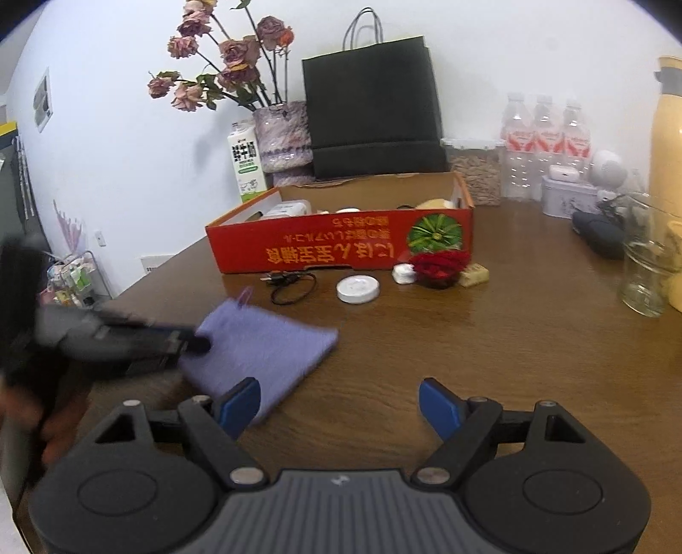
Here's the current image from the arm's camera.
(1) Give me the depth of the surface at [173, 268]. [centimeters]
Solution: About 48.1 centimeters from the camera.
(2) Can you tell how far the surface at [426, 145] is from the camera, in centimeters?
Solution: The surface at [426, 145] sits about 48.5 centimeters away.
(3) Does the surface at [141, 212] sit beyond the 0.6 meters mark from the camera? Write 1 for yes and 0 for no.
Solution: 1
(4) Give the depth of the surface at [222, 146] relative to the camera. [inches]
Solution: About 29.7 inches from the camera.
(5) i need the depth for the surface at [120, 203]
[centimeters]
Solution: Close to 104.6 centimeters.
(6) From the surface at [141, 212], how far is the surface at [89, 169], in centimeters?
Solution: Close to 47.2 centimeters.
